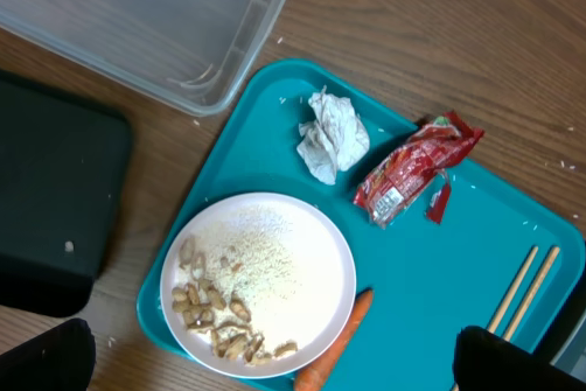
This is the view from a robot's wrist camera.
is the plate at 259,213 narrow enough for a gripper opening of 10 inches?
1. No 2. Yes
2
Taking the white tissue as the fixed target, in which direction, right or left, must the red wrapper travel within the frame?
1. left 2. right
1
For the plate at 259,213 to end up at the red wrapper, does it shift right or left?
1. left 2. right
2
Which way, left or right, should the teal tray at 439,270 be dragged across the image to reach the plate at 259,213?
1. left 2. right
1
